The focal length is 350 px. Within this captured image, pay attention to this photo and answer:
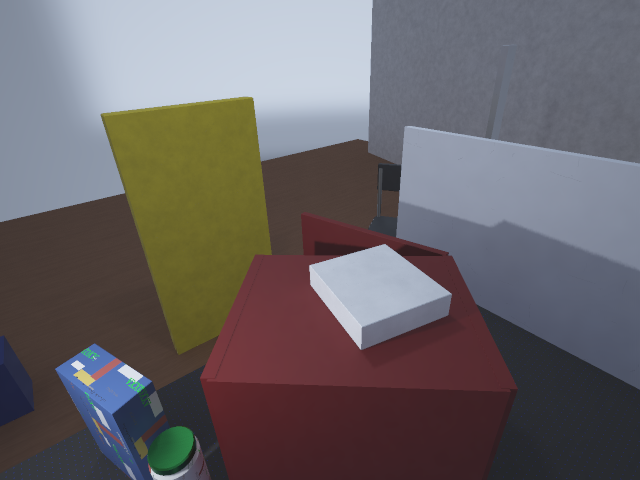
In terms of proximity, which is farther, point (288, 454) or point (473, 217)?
point (473, 217)

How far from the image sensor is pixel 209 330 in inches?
84.33

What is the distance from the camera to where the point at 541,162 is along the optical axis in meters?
0.702

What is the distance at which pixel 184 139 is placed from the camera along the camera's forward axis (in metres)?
1.654

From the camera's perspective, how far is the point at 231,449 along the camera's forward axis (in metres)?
0.455

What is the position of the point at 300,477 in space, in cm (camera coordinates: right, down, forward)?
(-2.6, 32.0, 47.5)

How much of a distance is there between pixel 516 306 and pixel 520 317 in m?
0.028

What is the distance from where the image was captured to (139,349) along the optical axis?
212.4 centimetres

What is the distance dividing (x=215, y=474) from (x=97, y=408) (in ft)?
0.749

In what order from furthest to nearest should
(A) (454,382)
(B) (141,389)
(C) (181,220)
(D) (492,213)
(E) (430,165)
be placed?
(C) (181,220) → (E) (430,165) → (D) (492,213) → (B) (141,389) → (A) (454,382)

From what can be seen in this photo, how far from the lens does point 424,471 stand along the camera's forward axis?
0.449 metres

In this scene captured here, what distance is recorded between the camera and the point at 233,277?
211.1 centimetres

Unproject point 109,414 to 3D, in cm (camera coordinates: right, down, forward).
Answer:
(-27.4, 22.7, 45.9)

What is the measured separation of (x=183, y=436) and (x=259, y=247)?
5.491 feet

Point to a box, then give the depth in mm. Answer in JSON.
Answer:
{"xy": [115, 407], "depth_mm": 459}

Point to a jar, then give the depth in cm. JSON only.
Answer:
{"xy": [177, 456], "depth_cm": 47.9}

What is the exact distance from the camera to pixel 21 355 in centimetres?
211.5

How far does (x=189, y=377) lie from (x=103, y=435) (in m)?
0.221

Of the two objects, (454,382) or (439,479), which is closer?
(454,382)
